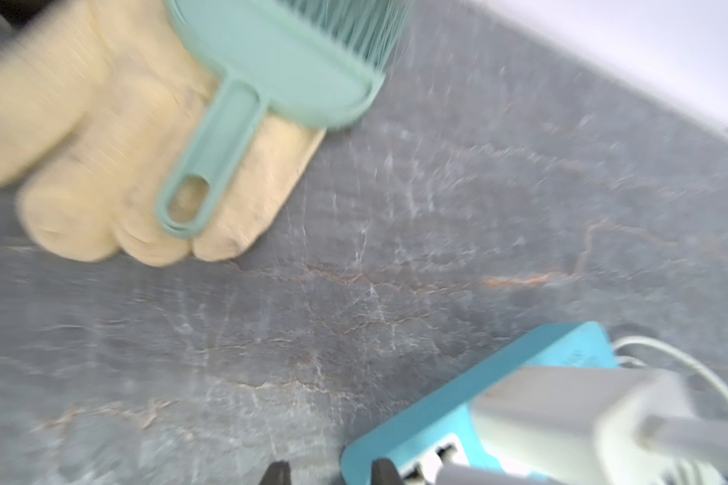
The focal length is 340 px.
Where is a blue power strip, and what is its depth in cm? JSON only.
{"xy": [555, 344], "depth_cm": 17.9}
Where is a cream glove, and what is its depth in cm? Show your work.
Pixel: (97, 81)
Edges: (34, 240), (197, 61)
Apparent size = sqrt((197 - 34)^2 + (240 - 61)^2) = 242 px
Real size: about 10.7 cm
Distance from the camera = focal length * real size / apparent size = 340 * 10.7 / 242 = 15.0 cm
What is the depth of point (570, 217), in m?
0.241
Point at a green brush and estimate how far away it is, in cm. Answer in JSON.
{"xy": [297, 45], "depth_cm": 18.2}
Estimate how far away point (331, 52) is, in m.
0.187
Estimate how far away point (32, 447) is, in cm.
13.4
